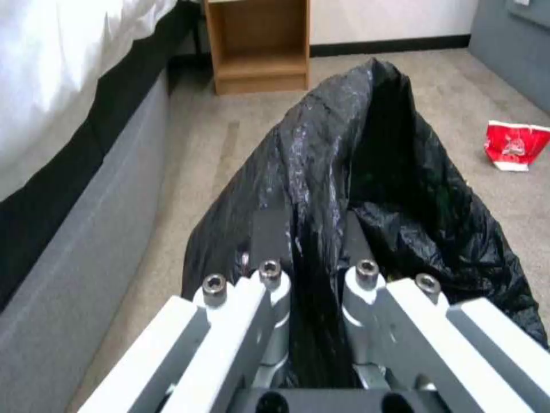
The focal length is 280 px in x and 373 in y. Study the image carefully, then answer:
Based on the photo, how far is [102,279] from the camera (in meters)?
0.501

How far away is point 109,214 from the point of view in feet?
1.700

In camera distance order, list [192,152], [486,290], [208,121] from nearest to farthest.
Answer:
[486,290]
[192,152]
[208,121]

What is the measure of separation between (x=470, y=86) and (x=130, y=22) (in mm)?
1218

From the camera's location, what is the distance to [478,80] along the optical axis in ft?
3.769

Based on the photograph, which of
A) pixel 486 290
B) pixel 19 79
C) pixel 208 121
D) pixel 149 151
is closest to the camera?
pixel 486 290

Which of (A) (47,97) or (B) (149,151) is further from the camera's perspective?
(B) (149,151)

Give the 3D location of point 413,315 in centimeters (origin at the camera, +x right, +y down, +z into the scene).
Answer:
(3.5, 2.1, 7.1)

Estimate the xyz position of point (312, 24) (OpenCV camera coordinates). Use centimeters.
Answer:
(18.2, -65.6, 135.3)

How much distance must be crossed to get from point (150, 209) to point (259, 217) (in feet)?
2.108

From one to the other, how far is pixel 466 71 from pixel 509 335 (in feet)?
4.759

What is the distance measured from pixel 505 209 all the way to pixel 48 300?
3.059 ft

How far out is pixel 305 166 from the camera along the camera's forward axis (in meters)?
0.120

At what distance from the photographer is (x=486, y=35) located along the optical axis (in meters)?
1.229

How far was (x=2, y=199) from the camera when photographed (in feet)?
1.068

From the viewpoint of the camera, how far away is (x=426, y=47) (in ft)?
4.577

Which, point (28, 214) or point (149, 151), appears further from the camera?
point (149, 151)

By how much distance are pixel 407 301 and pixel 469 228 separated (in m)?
0.209

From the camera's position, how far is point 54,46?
0.339m

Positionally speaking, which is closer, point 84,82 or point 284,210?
point 284,210

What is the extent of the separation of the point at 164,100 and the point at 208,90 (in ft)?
1.124

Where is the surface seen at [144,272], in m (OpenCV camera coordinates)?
(-0.291, 0.111, 0.616)

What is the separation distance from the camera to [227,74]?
116.5 cm
